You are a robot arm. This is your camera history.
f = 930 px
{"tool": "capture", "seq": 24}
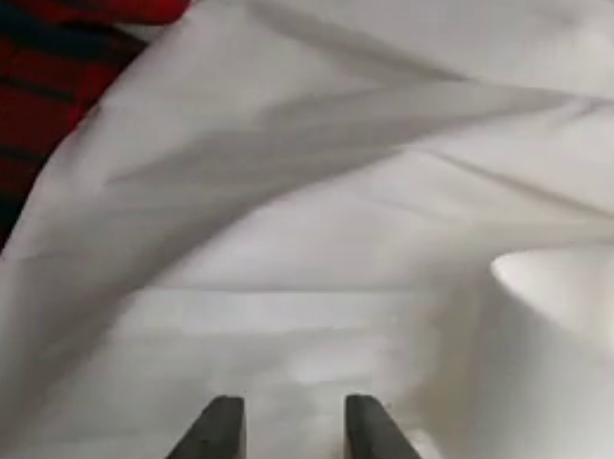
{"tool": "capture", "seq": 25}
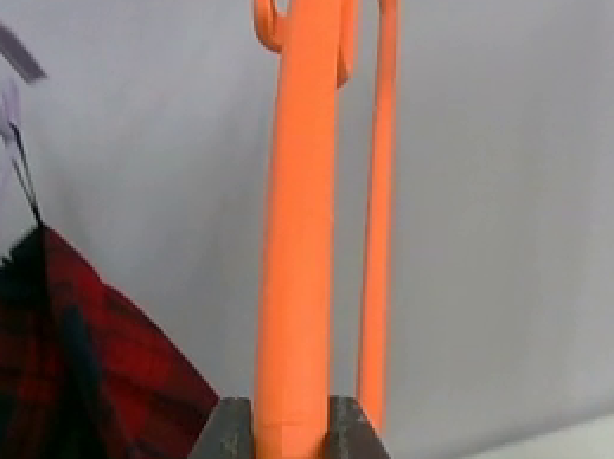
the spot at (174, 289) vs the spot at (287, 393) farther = spot at (174, 289)
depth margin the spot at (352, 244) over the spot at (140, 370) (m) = 0.135
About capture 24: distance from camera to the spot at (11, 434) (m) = 0.183
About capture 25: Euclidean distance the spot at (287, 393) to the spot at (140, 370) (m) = 0.300
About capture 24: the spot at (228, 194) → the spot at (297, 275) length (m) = 0.032
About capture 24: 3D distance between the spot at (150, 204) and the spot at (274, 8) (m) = 0.067
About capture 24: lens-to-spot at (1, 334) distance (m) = 0.207
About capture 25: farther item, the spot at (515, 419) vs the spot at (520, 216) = spot at (515, 419)
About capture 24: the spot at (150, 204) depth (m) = 0.223
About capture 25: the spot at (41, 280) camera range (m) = 0.411
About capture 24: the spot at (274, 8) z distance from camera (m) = 0.253
